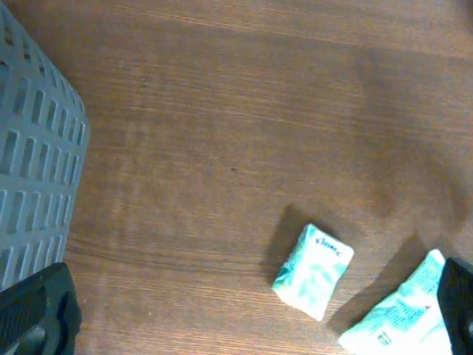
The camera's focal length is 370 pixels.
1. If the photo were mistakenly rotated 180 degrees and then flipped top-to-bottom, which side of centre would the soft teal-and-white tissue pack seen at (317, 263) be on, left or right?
left
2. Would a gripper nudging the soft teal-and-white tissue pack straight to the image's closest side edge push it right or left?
right
